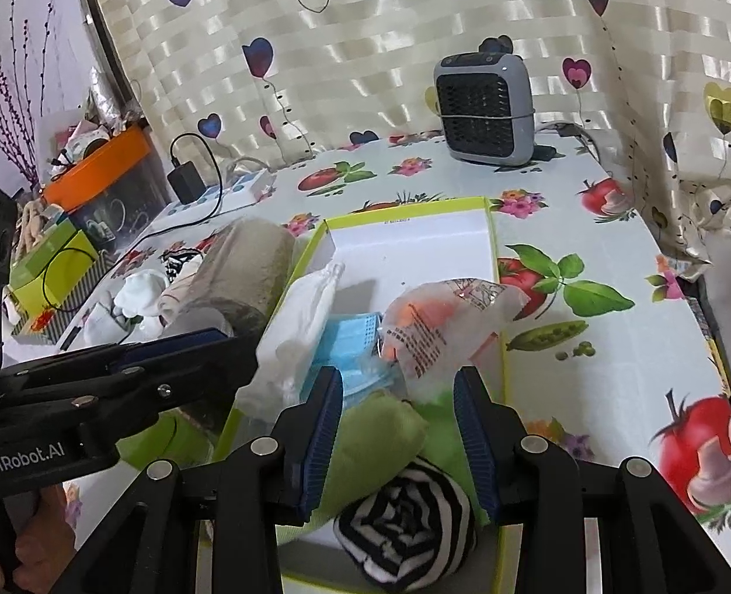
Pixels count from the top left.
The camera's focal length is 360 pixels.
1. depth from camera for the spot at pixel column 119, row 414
Approximately 0.082m
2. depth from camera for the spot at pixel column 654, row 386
Approximately 0.150m
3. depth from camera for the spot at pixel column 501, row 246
Approximately 0.281m
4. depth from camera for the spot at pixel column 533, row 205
Approximately 0.310m
